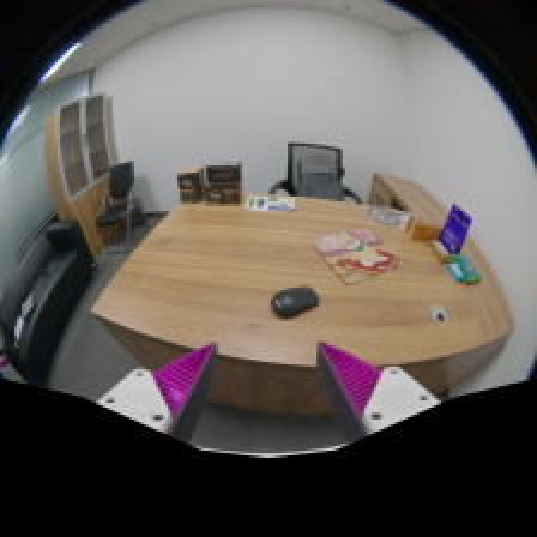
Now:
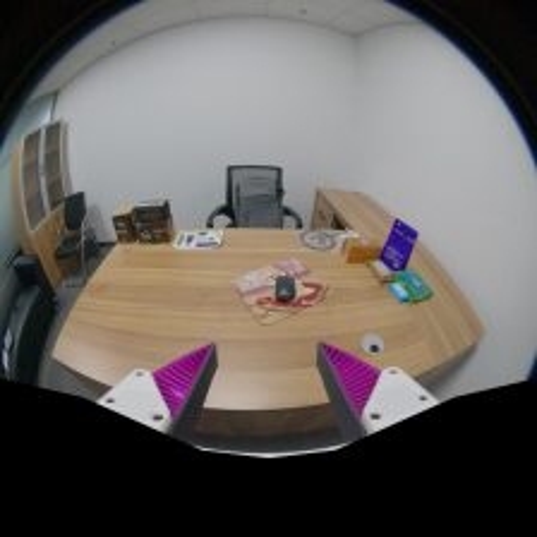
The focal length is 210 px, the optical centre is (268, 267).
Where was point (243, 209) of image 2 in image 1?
[305, 185]
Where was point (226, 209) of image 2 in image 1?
[286, 185]
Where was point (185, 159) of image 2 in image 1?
[243, 134]
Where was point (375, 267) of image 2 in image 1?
[436, 246]
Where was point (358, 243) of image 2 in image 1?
[422, 222]
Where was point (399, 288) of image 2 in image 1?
[456, 269]
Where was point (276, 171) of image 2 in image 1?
[337, 152]
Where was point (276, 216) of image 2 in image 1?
[337, 195]
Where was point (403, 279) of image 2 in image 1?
[459, 261]
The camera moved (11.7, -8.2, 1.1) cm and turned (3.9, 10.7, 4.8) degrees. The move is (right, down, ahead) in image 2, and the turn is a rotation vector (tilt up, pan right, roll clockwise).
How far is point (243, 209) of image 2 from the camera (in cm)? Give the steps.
Match in image 1: (305, 185)
Lens distortion: too large to triangulate
Estimated depth ≈ 139.8 cm
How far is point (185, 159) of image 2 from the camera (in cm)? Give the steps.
Match in image 1: (243, 134)
Lens distortion: too large to triangulate
Estimated depth ≈ 161.7 cm
